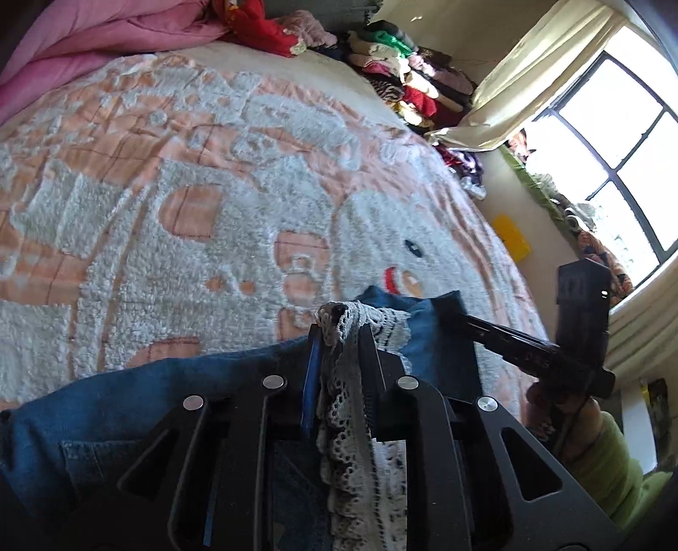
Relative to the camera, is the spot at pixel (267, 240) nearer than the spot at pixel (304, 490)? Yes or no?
no

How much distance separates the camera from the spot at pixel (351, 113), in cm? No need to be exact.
47

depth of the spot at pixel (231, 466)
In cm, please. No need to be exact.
4

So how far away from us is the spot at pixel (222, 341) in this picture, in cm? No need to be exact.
13

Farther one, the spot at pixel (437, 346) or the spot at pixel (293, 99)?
spot at pixel (293, 99)

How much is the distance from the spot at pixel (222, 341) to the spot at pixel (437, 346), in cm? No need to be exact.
16

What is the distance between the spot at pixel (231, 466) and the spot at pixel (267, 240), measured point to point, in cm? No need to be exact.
15

